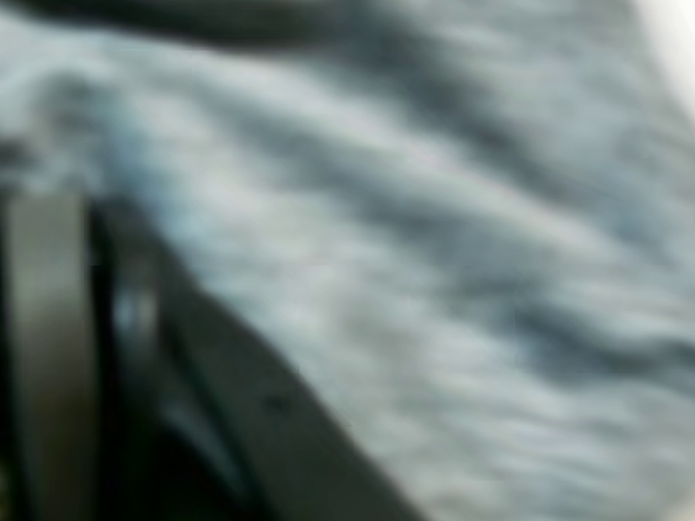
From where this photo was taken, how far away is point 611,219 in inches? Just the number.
5.5

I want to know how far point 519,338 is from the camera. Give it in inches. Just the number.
5.1

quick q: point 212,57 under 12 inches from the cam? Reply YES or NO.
YES.

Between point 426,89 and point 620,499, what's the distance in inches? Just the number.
2.3

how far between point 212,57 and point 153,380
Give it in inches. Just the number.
2.1

